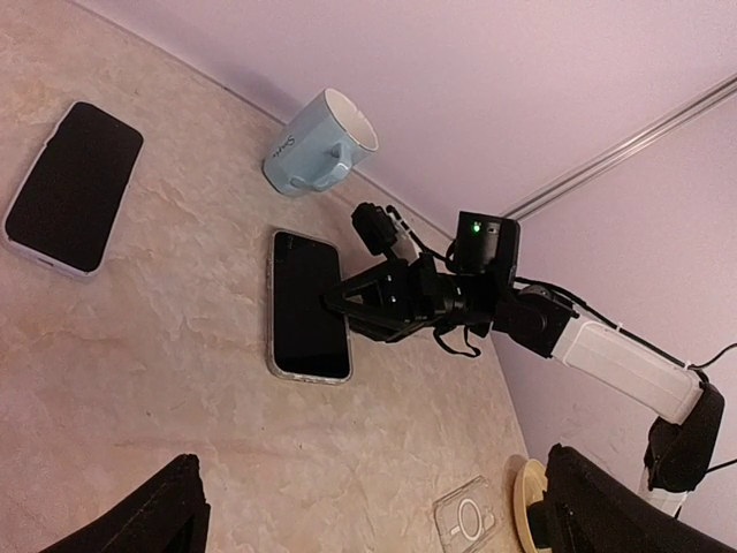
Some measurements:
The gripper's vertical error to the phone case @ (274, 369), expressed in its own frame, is 115mm down.
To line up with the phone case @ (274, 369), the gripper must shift left.
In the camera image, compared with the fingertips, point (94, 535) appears lower.
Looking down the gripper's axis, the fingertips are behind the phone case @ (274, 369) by 186mm.
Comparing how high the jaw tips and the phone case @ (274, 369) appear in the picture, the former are lower.
